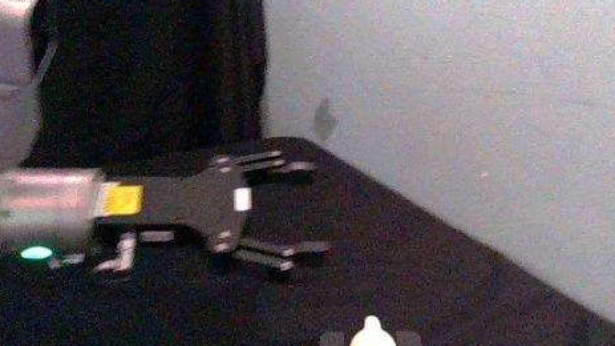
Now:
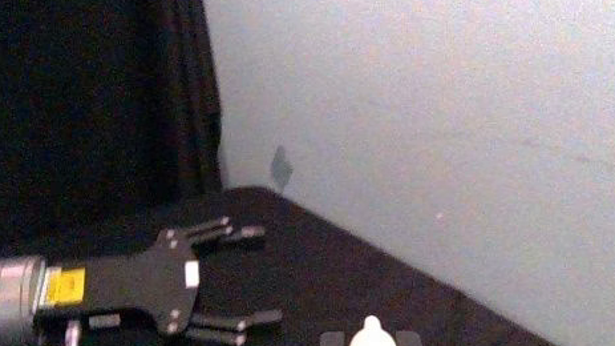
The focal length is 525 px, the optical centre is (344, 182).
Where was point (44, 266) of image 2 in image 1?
[103, 179]
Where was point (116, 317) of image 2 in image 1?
[168, 233]
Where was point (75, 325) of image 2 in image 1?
[129, 237]
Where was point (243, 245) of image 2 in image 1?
[292, 178]
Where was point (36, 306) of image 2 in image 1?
[94, 216]
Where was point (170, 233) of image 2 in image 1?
[223, 160]
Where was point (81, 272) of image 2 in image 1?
[137, 188]
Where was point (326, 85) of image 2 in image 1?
[378, 36]
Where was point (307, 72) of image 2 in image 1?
[359, 21]
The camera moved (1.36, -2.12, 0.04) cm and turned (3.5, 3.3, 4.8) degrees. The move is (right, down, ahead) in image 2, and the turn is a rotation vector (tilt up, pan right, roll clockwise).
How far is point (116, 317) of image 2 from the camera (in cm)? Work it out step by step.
Match in image 1: (168, 233)
Lens distortion: small
Corrected for the turn = (168, 233) rotated by (-3.5, -3.3, -4.8) degrees = (138, 283)
Shift in y = 283 - 317 = -34 px
Pixels from centre = 283 - 182 = 101 px
Depth = (focal length * move down - pixels from centre * move ahead) / shift = (525 * (-2.12) - 101 * 0.04) / (-34) = (-1113 - 4.04) / (-34) = -1117.04 / (-34) = 32.9 cm
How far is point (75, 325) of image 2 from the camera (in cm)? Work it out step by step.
Match in image 1: (129, 237)
Lens distortion: small
Corrected for the turn = (129, 237) rotated by (-3.5, -3.3, -4.8) degrees = (98, 291)
Shift in y = 291 - 325 = -34 px
Pixels from centre = 291 - 182 = 109 px
Depth = (focal length * move down - pixels from centre * move ahead) / shift = (525 * (-2.12) - 109 * 0.04) / (-34) = (-1113 - 4.36) / (-34) = -1117.36 / (-34) = 32.9 cm
